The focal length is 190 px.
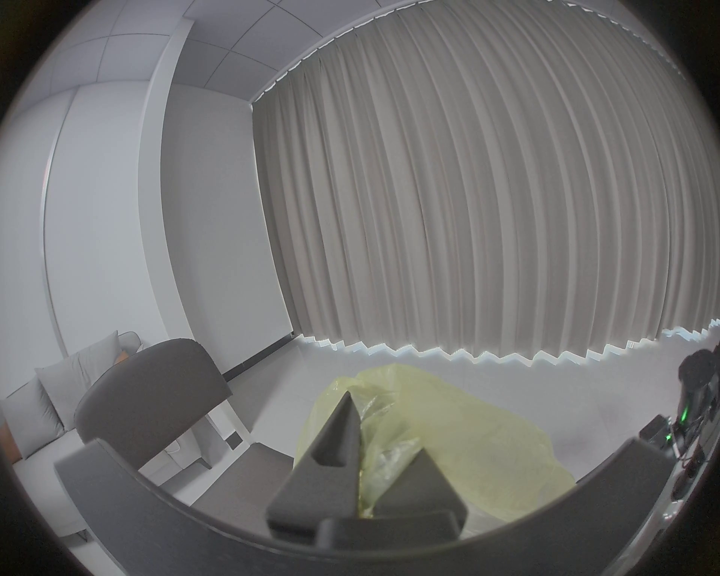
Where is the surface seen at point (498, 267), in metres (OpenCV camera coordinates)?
(0.835, -0.135, 1.023)

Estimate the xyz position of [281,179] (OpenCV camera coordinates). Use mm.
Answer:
(-772, -1069, 1655)

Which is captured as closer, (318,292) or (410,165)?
(410,165)

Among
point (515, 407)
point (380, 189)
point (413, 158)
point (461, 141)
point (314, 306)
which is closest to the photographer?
point (515, 407)

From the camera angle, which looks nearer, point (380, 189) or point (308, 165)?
point (380, 189)

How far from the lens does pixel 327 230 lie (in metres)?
1.542

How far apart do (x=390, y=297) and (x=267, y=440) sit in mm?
1230

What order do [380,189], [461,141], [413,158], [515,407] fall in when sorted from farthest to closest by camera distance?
[380,189] > [413,158] > [461,141] > [515,407]

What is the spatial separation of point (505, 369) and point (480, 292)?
54.1 centimetres

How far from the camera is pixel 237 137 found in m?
1.528

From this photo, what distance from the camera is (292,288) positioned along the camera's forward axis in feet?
6.393

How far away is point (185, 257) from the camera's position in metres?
1.214

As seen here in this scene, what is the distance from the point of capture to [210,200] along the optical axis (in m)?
1.377

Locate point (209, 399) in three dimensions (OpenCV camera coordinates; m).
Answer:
(-0.365, 0.266, 0.356)

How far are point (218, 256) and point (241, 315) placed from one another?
570 millimetres

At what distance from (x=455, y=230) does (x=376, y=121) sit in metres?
0.942

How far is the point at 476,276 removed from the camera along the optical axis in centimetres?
108.1

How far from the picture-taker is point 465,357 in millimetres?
1277

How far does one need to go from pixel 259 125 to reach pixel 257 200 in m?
0.900

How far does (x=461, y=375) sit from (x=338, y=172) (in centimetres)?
168.8

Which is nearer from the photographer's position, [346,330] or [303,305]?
[346,330]

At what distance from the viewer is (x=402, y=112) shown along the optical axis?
3.337ft

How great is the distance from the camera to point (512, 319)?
1.046 meters
